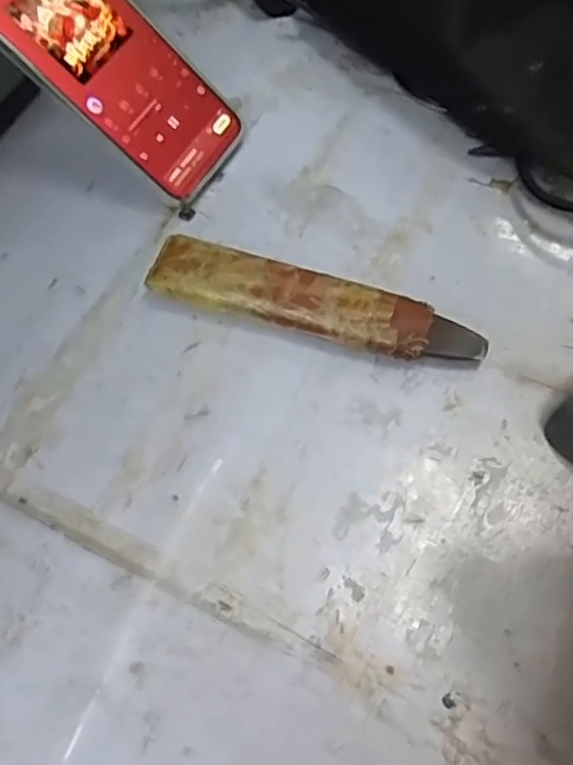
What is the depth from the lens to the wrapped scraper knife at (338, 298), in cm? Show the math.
Edge pixels: (154, 261), (488, 350)
True size parallel to the image plane ≈ 19.2 cm
Apparent size = √((488 − 154)² + (350 − 261)²) = 346 px
Focal length ≈ 620 px
Distance = focal length × true size ÷ apparent size = 620 × 19.2 ÷ 346 = 34.4 cm
